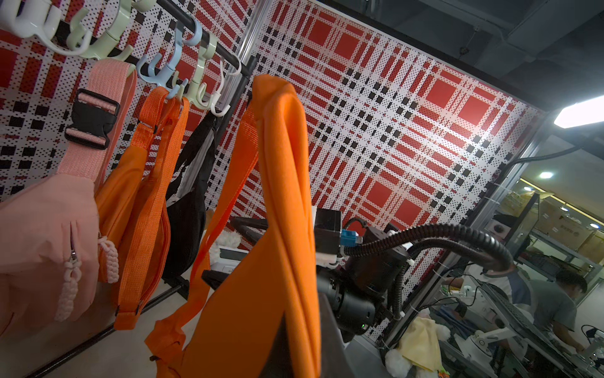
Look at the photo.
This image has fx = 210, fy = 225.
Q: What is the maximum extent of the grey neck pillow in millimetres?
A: not found
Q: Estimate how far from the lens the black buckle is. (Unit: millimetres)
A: 281 mm
